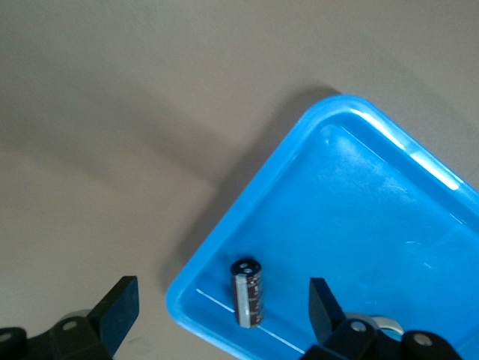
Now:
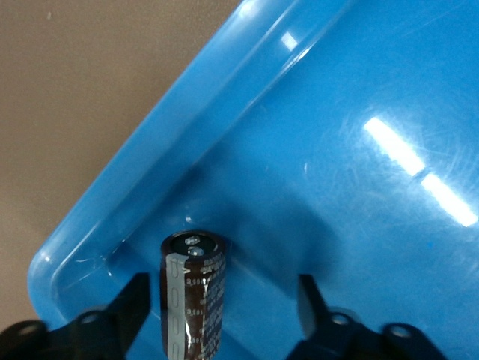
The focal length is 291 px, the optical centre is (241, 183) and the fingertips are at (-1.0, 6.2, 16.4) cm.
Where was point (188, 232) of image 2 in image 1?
[240, 261]
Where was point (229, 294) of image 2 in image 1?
[264, 288]
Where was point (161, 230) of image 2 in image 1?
[224, 262]
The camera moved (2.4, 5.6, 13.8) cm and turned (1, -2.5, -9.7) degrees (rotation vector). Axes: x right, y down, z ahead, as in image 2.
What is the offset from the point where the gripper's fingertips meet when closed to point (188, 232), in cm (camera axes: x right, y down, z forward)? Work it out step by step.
In image 1: (240, 261)
Lens distortion: small
With the camera's turn undone = (240, 261) rotated by (-1, 2.5, 9.7) degrees = (239, 266)
Shift in x = 239 - 188 = 51 px
Pixels from centre = 239 - 241 = -2 px
Depth = (focal length * move right - pixels from centre * move ahead) / shift = (291 * 2.4 - (-2) * 13.8) / 51 = (698.4 - (-27.6)) / 51 = 726 / 51 = 14.2 cm
Right of the camera = (x - centre x) * depth / focal length = (188 - 241) * 14.2 / 291 = -2.6 cm
Down from the camera = (y - centre y) * depth / focal length = (232 - 183) * 14.2 / 291 = 2.4 cm
Offset = (right, down, depth) - fingertips = (-2.6, 2.4, 14.2) - (-1.0, 6.2, 16.4) = (-1.6, -3.8, -2.2) cm
Would the fingertips close on that exact spot? no
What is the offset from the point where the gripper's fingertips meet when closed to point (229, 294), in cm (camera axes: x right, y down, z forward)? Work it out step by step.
In image 1: (264, 288)
Lens distortion: small
With the camera's turn undone = (264, 288) rotated by (-1, 2.5, 9.7) degrees = (258, 298)
Shift in x = 258 - 229 = 29 px
Pixels from centre = 258 - 241 = 17 px
Depth = (focal length * move right - pixels from centre * move ahead) / shift = (291 * 2.4 - 17 * 13.8) / 29 = (698.4 - 234.6) / 29 = 463.8 / 29 = 16.0 cm
Right of the camera = (x - centre x) * depth / focal length = (229 - 241) * 16.0 / 291 = -0.7 cm
Down from the camera = (y - centre y) * depth / focal length = (294 - 183) * 16.0 / 291 = 6.1 cm
Offset = (right, down, depth) - fingertips = (-0.7, 6.1, 16.0) - (-1.0, 6.2, 16.4) = (0.3, -0.1, -0.4) cm
Would the fingertips close on that exact spot? yes
